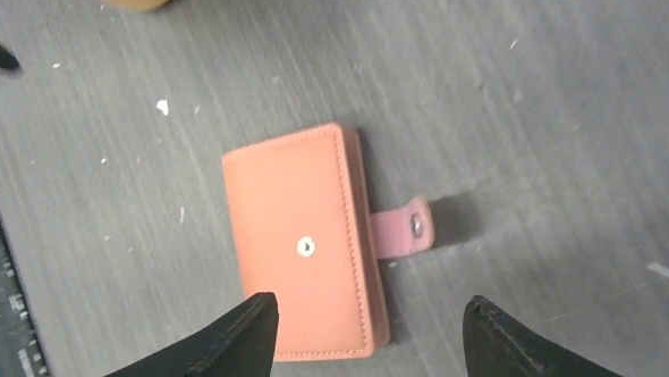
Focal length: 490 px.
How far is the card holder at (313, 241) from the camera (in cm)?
21.8
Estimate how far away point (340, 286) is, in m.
0.218
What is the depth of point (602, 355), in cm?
19.4
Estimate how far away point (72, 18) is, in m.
0.317
